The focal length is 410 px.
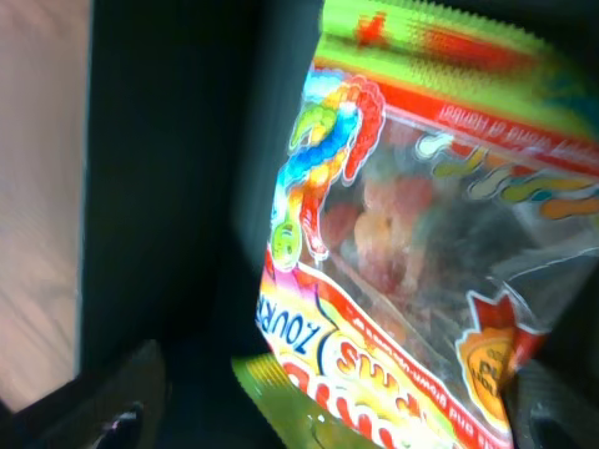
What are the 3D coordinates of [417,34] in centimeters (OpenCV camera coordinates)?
(3.2, -5.2, 10.8)

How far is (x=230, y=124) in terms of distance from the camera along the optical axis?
18.7 cm

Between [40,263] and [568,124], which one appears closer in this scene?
[568,124]

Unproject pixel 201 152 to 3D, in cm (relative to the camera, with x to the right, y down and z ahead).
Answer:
(-4.2, -3.1, 17.9)

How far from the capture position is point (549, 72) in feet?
0.308

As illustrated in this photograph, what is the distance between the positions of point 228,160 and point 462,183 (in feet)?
0.394

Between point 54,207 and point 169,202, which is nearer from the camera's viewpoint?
point 169,202

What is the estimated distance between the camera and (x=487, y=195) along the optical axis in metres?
0.102

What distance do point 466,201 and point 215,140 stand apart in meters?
0.117

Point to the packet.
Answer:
[433, 250]

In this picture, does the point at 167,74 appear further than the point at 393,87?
Yes

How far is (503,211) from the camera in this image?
0.101 meters

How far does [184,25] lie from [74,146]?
185mm

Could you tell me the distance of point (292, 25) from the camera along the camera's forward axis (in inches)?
6.83

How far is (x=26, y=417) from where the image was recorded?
6.5 centimetres

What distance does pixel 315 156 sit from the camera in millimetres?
127

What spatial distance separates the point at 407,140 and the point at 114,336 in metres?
0.138

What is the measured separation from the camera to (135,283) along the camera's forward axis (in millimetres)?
173
